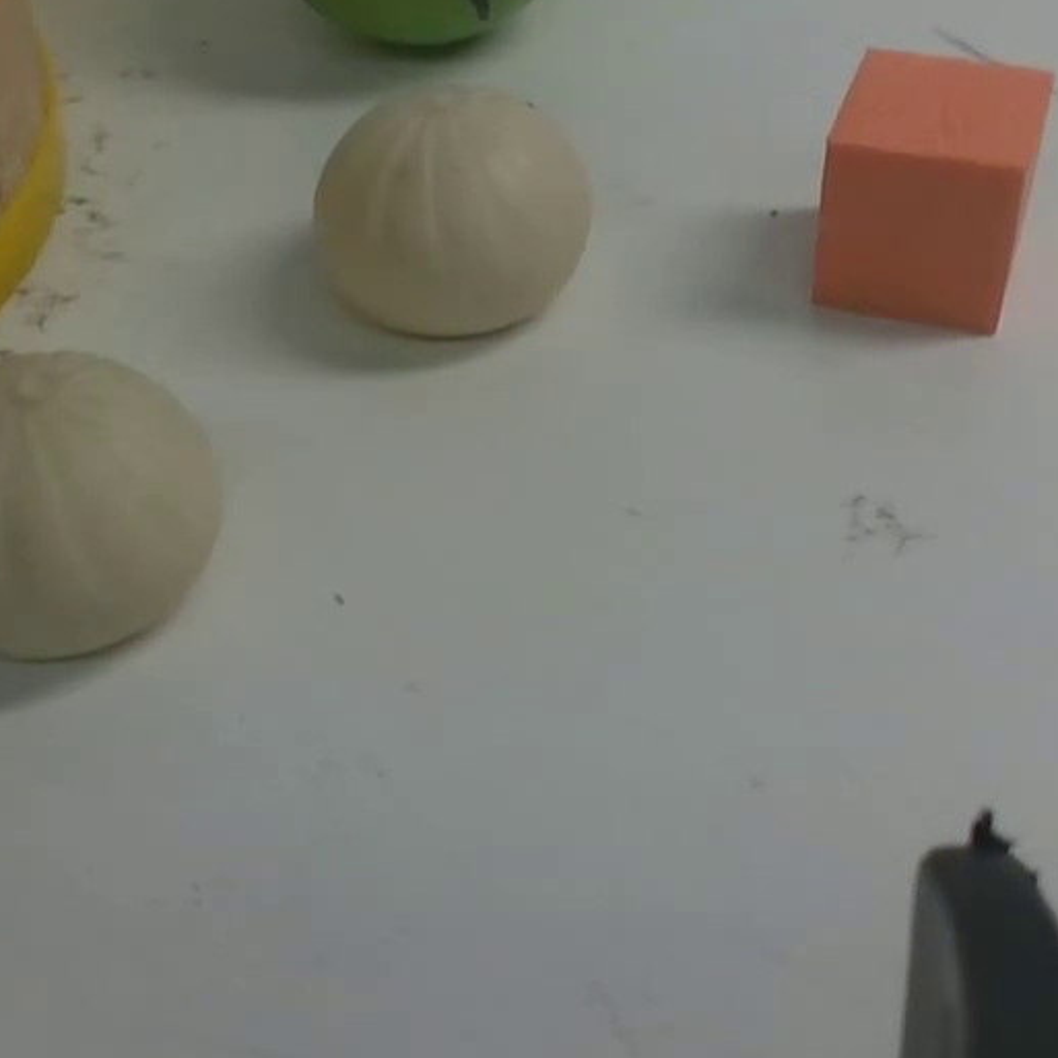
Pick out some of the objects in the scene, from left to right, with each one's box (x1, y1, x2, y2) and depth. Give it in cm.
beige round garlic bulb: [316, 85, 592, 338]; 32.7 cm
orange cube: [813, 49, 1054, 334]; 32.0 cm

